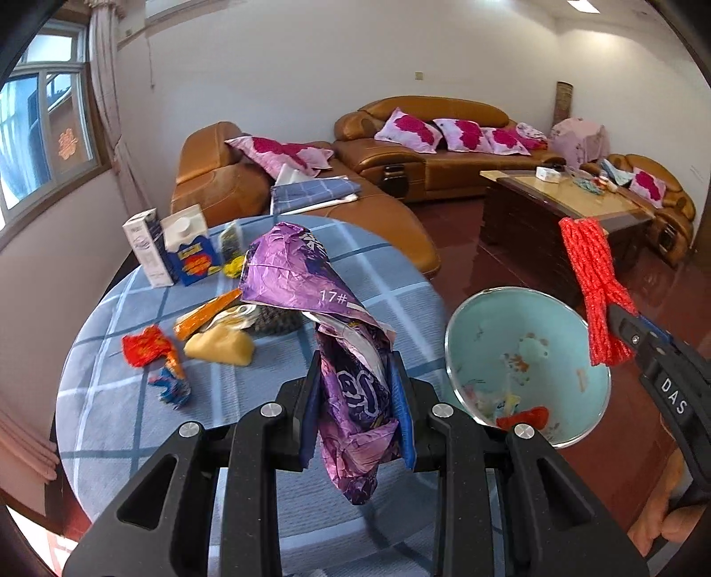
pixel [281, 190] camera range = 116 centimeters
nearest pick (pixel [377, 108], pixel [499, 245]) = pixel [499, 245]
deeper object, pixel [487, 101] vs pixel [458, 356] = pixel [487, 101]
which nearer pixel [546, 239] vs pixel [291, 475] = pixel [291, 475]
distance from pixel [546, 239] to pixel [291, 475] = 137 centimeters
